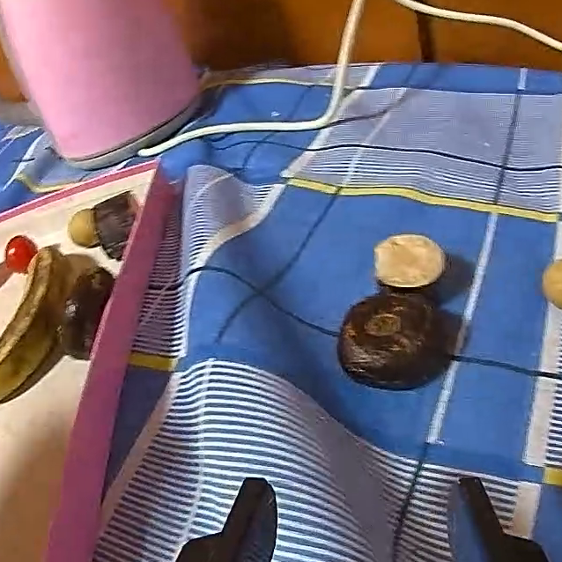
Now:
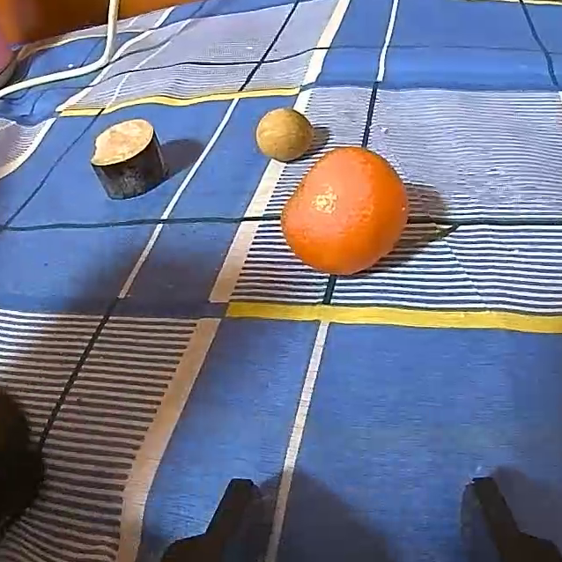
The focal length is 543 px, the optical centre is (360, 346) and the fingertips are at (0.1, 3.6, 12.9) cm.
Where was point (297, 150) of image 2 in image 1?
out of view
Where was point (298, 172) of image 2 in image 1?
out of view
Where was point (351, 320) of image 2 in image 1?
out of view
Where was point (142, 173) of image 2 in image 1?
[427, 296]
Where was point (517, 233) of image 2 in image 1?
out of view
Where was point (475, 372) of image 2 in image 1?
out of view
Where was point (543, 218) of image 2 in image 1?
out of view
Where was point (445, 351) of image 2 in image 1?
out of view
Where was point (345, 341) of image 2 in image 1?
out of view
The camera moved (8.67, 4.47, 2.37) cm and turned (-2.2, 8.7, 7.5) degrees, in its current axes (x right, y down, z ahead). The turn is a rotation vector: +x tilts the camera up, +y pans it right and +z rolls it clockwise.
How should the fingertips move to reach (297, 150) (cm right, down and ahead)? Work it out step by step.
Match in image 1: out of view, so can't triangulate
Estimated depth ≈ 22.1 cm
Right of the camera ≈ -2.7 cm
Down from the camera ≈ -8.4 cm
Offset = (right, down, depth) - fingertips = (-2.7, -8.4, 22.1) - (0.1, 3.6, 12.9) = (-2.8, -12.0, 9.2) cm
Is that point where the fingertips would close? no
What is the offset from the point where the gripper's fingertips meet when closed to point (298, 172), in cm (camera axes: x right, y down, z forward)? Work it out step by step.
Match in image 1: out of view, so can't triangulate
Estimated depth ≈ 22.1 cm
Right of the camera ≈ -2.7 cm
Down from the camera ≈ -7.4 cm
Offset = (right, down, depth) - fingertips = (-2.7, -7.4, 22.1) - (0.1, 3.6, 12.9) = (-2.8, -11.0, 9.2) cm
Is that point where the fingertips would close? no
